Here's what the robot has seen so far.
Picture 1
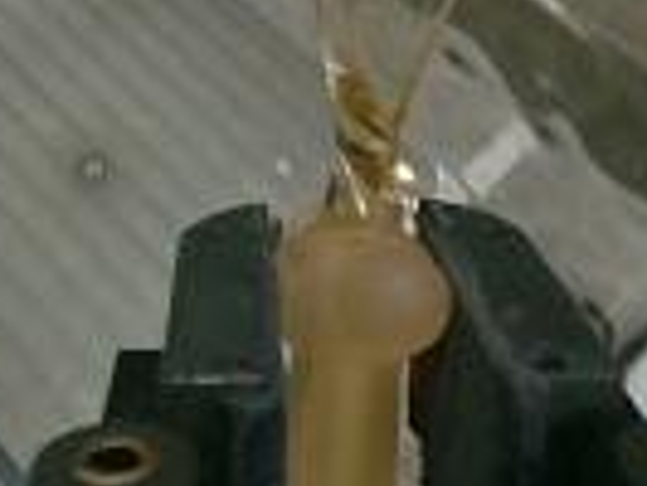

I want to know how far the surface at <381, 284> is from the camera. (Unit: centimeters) ~9.1 centimeters.
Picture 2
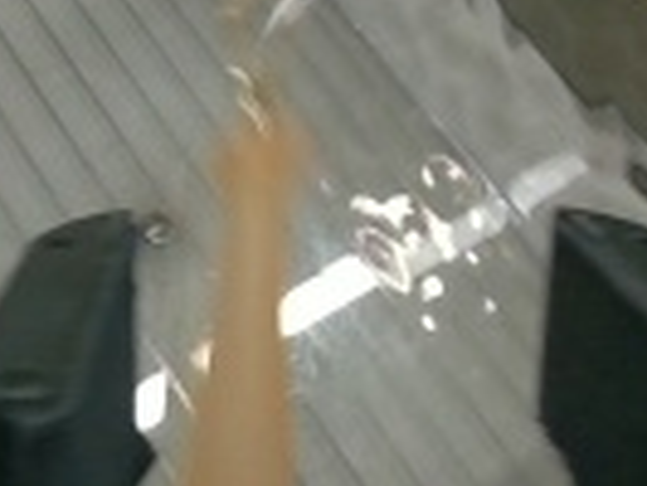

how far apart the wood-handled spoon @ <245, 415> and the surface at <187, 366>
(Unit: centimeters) ~1.5 centimeters.
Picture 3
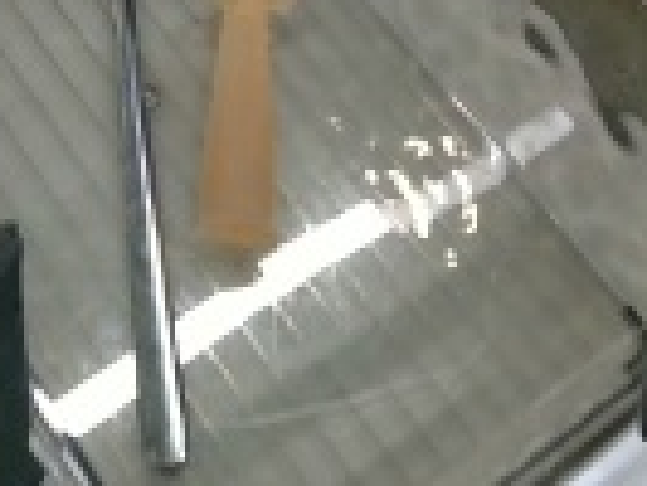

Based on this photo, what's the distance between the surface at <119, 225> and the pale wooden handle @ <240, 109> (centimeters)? ~4.1 centimeters.
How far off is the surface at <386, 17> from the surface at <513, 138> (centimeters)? ~5.2 centimeters.
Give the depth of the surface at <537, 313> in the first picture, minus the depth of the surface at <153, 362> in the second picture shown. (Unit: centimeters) -12.5 centimeters.
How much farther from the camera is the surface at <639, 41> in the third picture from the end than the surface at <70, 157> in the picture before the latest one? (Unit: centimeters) 4.3 centimeters.
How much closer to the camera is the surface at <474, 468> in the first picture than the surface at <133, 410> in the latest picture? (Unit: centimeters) 15.4 centimeters.
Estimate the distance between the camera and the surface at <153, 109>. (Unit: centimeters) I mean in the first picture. ~29.2 centimeters.
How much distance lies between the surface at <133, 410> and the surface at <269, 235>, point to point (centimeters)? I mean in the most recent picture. ~5.6 centimeters.
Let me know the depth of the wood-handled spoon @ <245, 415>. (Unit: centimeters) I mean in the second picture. ~21.1 centimeters.
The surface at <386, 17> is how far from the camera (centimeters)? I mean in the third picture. ~30.0 centimeters.
